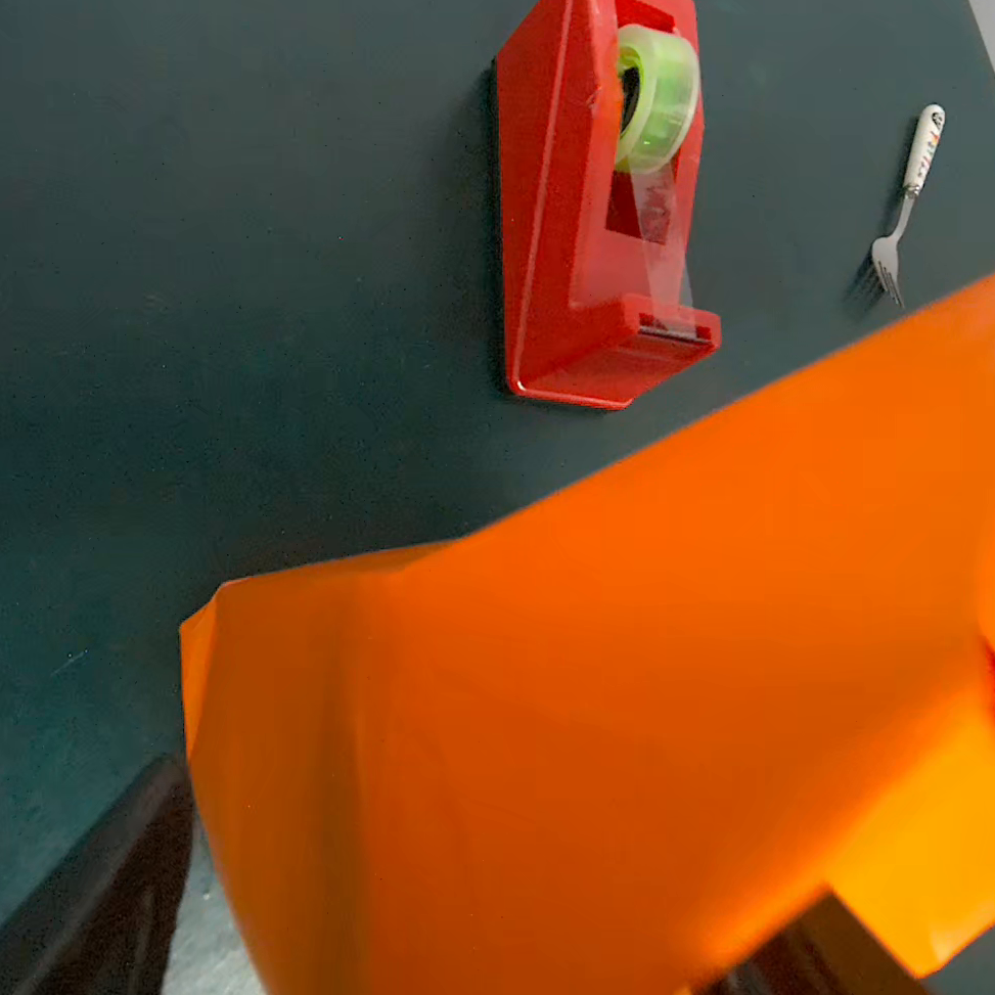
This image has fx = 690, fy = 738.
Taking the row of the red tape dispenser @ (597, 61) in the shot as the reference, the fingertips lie below it.
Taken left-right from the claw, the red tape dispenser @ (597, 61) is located 6.5 centimeters to the right.
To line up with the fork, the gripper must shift right.
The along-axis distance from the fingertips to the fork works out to 34.4 centimeters.
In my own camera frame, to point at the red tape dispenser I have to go up.
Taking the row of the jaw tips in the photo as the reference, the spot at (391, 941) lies below it.
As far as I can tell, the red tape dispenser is 24.6 centimeters from the camera.
